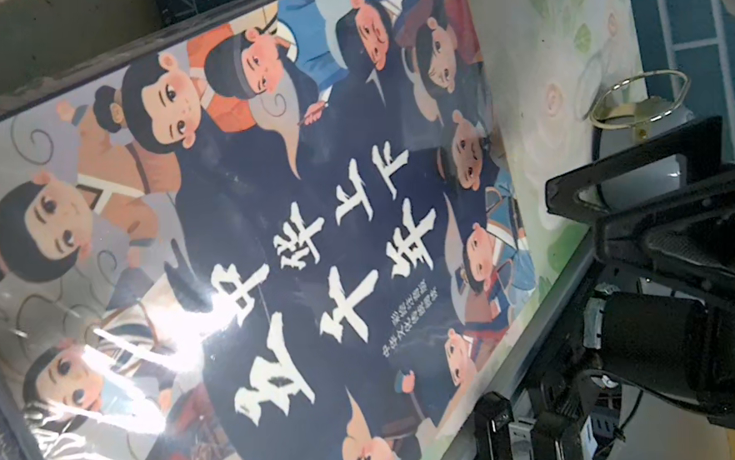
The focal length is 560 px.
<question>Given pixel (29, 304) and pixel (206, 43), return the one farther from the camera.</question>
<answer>pixel (206, 43)</answer>
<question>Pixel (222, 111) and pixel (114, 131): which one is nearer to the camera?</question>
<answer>pixel (114, 131)</answer>
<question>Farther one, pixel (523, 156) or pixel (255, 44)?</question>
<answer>pixel (523, 156)</answer>
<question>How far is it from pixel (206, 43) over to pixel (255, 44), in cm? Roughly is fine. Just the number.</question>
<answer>2</answer>
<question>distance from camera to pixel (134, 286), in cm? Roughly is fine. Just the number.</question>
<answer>14</answer>
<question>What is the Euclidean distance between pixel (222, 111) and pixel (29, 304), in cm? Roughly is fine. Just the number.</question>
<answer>7</answer>
